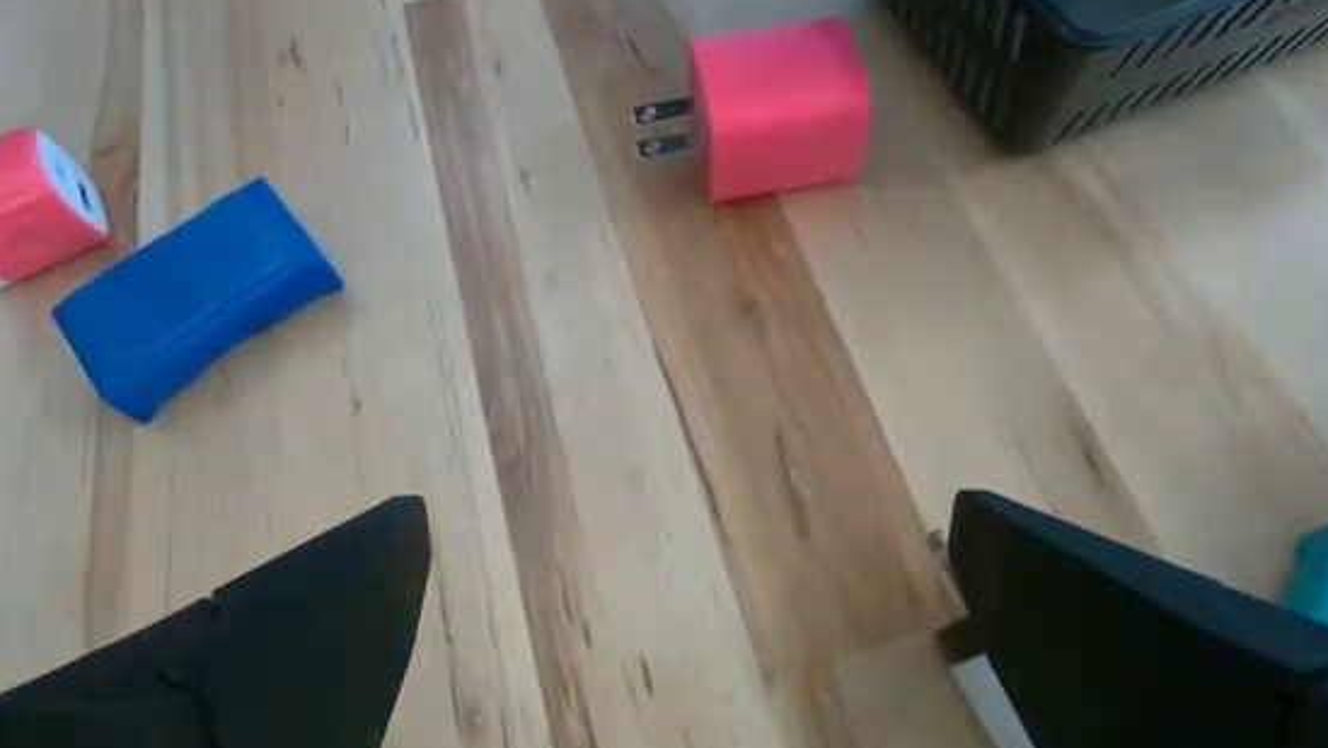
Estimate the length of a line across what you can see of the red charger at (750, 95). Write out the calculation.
True size: about 3.8 cm
Edge pixels: (741, 33), (766, 191)
Size in pixels = sqrt((766 - 741)^2 + (191 - 33)^2) = 160 px
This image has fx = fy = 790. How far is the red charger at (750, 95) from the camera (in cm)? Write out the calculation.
Distance = focal length * true size / size in pixels = 790 * 3.8 / 160 = 18.8 cm
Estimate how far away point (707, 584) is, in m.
0.168
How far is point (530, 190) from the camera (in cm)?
21.9
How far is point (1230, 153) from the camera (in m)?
0.203
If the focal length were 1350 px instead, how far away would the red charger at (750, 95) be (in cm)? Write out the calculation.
Distance = focal length * true size / size in pixels = 1350 * 3.8 / 160 = 32.1 cm
